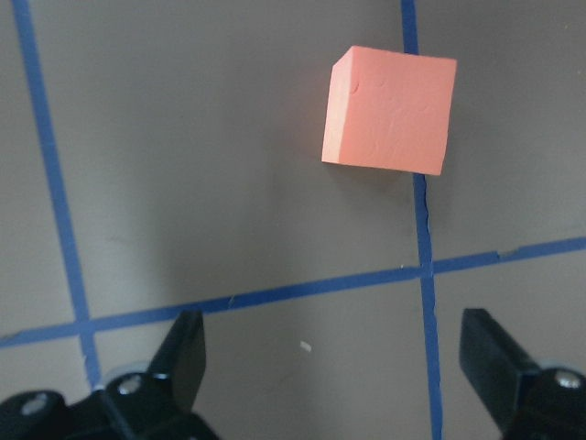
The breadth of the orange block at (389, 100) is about 0.075 m.
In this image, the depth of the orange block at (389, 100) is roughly 0.232 m.
